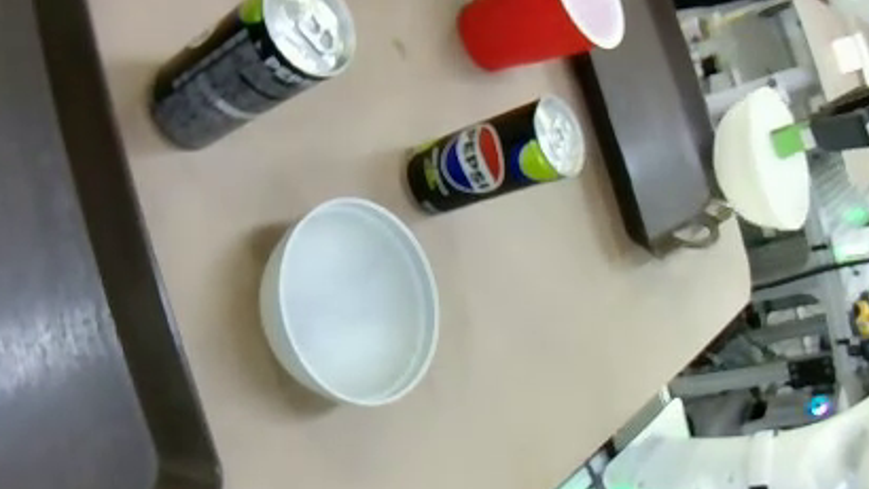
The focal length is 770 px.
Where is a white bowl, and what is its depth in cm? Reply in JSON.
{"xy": [350, 291], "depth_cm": 47.1}
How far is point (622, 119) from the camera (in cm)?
75.1
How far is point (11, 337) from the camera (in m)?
0.332
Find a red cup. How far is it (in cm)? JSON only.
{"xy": [554, 9], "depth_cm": 53.2}
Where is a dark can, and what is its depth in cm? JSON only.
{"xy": [289, 37], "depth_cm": 32.7}
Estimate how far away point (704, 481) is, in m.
0.863
